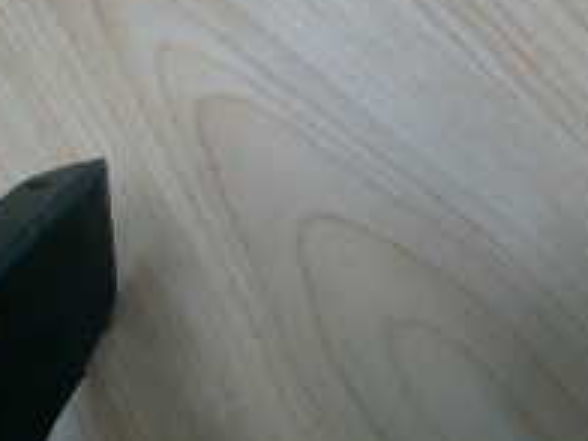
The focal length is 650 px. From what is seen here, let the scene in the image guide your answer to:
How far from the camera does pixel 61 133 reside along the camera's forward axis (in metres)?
0.121

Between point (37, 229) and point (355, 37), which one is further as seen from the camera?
point (355, 37)

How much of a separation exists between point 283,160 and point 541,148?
46 millimetres

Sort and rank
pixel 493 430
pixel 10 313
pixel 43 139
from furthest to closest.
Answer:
pixel 43 139 → pixel 493 430 → pixel 10 313

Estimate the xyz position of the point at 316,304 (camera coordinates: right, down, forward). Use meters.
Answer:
(0.004, 0.013, 0.107)

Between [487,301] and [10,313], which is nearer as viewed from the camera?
[10,313]

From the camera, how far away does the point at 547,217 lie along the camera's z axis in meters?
0.110

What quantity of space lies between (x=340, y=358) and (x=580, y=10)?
83 millimetres

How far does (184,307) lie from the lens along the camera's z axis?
0.354 ft

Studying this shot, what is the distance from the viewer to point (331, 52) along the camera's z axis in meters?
0.124

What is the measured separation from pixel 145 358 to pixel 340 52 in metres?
0.066

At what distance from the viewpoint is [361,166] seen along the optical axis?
0.377 ft

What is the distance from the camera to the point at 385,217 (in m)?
0.111

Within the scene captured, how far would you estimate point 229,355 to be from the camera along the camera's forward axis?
0.105 m

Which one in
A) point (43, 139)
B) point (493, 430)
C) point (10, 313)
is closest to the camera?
point (10, 313)

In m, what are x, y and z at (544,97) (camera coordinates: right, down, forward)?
(0.046, -0.023, 0.118)

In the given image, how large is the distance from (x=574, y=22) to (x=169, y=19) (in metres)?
0.080

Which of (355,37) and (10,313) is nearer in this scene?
(10,313)

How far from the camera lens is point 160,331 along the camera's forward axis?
0.107 m

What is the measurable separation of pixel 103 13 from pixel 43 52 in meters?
0.014

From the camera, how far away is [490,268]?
107 millimetres

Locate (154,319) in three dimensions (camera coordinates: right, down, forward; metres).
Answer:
(-0.022, 0.016, 0.108)
